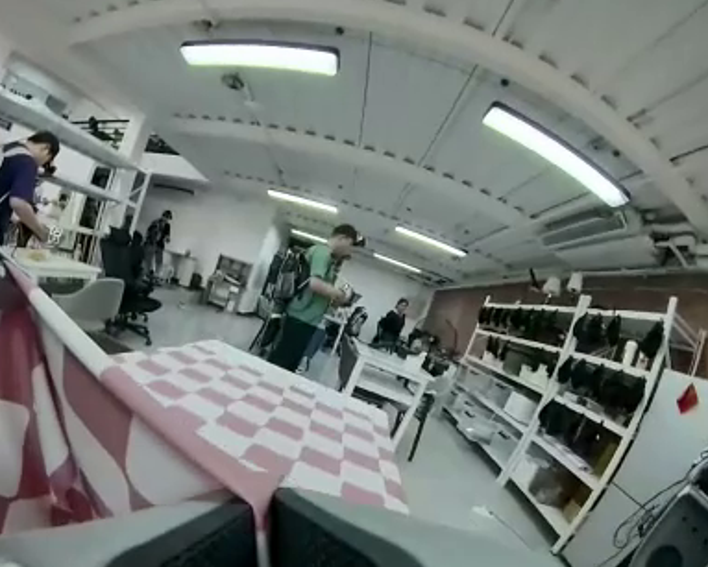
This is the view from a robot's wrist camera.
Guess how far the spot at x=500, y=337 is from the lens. Looks like 371.8 cm.
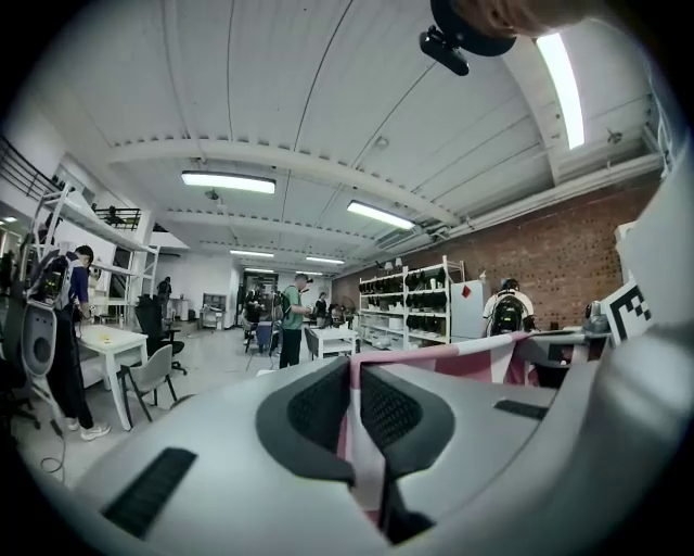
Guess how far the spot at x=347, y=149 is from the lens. Looks like 156.4 cm.
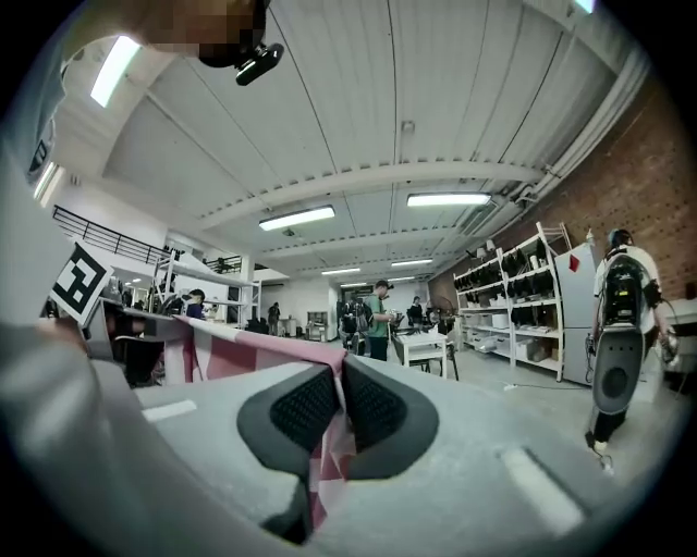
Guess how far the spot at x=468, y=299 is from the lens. Looks like 339.6 cm.
